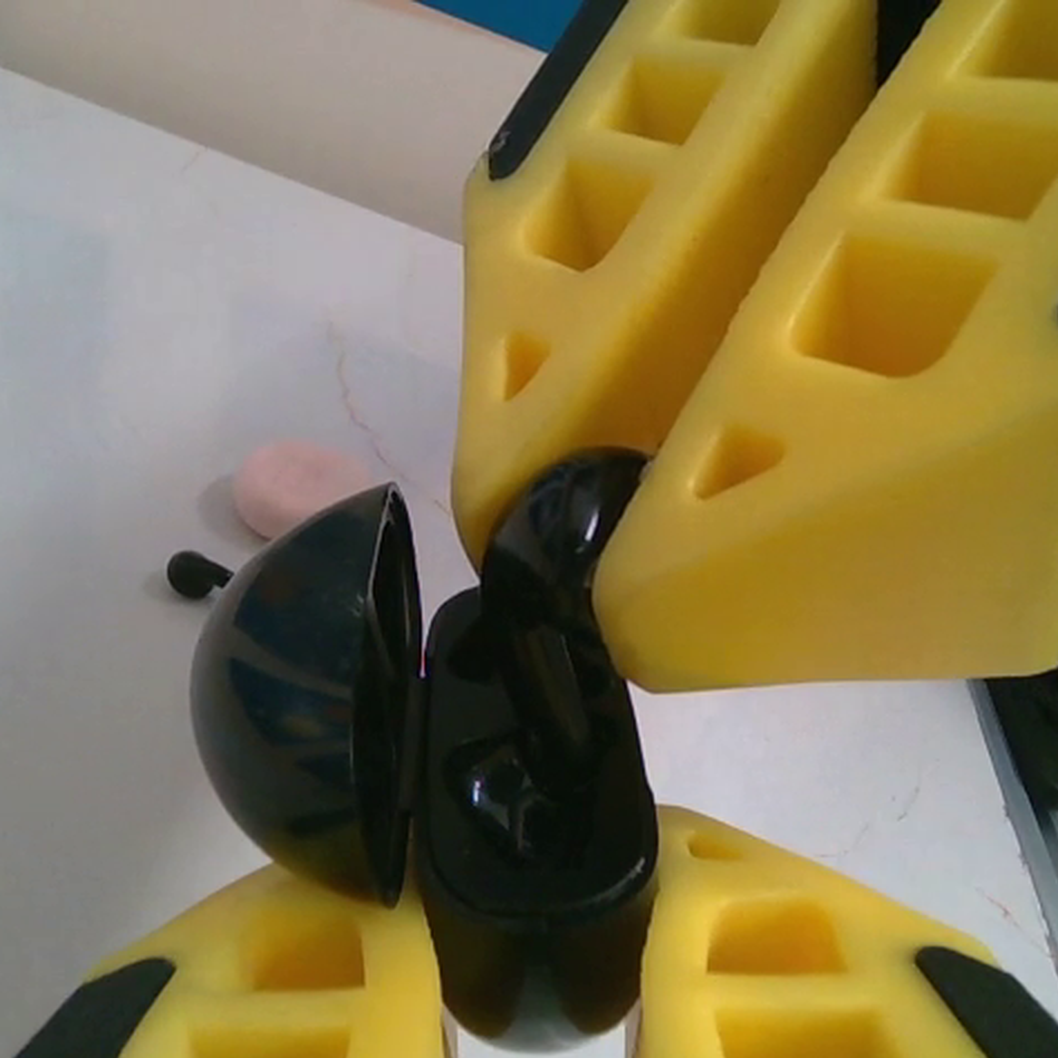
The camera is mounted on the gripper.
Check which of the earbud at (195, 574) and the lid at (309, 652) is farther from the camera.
earbud
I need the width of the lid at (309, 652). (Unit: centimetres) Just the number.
2.1
